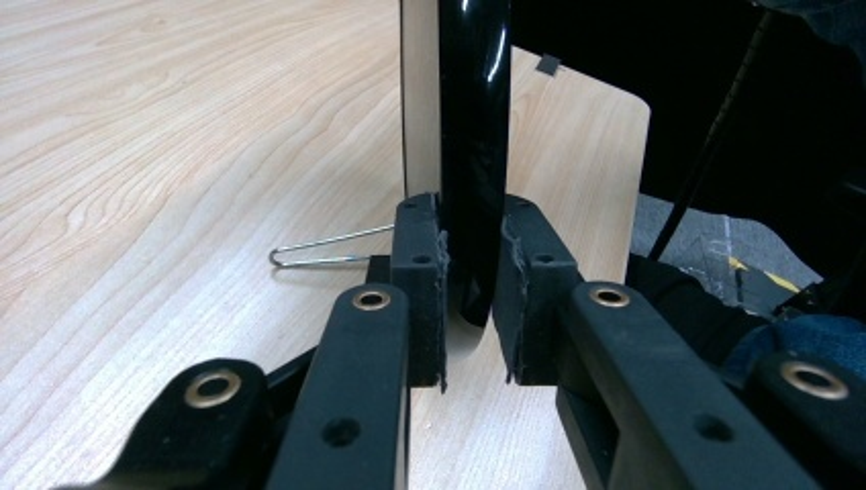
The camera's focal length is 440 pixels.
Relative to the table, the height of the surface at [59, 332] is 0.0 centimeters.
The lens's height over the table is 19.0 centimeters.
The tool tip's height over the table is 11.6 centimeters.
